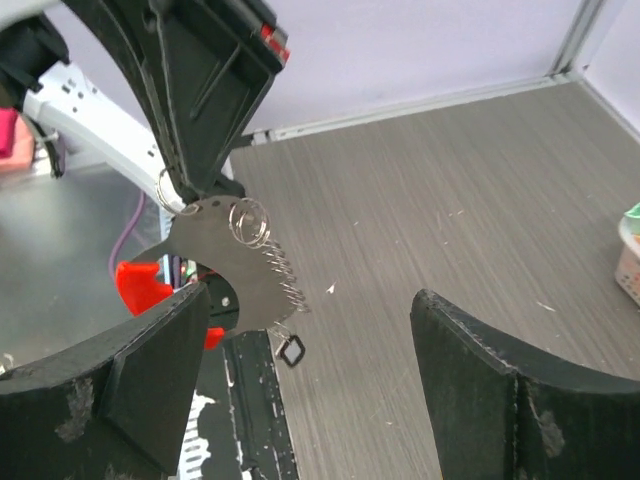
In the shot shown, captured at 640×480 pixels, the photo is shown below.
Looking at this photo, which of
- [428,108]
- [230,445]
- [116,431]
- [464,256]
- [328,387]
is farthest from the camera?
[428,108]

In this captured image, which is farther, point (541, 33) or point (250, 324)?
point (541, 33)

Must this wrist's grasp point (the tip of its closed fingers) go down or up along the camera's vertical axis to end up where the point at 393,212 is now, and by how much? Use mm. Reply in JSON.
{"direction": "up", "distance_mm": 63}

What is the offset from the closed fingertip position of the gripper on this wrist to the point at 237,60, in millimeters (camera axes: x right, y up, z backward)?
(-38, 112, -73)

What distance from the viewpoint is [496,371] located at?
81 mm

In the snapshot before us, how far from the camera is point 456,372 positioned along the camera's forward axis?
4.07 inches

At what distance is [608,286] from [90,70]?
84.7 cm

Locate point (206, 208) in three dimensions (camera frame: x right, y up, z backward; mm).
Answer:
(-54, 15, -207)

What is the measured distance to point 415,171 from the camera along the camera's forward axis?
0.74 m

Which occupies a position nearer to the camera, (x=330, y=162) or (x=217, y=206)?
(x=217, y=206)

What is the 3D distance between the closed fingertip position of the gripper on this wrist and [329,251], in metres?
0.50

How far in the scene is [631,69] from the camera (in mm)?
788

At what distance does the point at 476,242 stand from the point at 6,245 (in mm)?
726

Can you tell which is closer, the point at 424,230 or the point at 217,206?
the point at 217,206

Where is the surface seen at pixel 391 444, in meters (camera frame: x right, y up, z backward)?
(0.082, -0.235, -0.491)

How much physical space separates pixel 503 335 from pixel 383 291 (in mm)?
512

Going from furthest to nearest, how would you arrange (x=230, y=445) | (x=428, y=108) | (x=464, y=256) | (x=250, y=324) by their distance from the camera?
(x=428, y=108), (x=464, y=256), (x=230, y=445), (x=250, y=324)

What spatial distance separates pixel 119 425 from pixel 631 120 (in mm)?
981

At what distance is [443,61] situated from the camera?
85.4 cm

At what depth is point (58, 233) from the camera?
0.68 metres

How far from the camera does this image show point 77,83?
45.4 cm

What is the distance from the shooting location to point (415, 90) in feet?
2.94

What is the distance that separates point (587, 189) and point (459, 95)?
0.30 metres

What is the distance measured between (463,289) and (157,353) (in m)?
0.56

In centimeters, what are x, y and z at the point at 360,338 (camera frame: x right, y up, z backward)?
(5.3, -12.9, -56.6)

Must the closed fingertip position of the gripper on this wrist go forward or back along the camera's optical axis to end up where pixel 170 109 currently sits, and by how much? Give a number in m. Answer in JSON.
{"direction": "forward", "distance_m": 0.050}

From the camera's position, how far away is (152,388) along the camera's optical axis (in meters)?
0.10
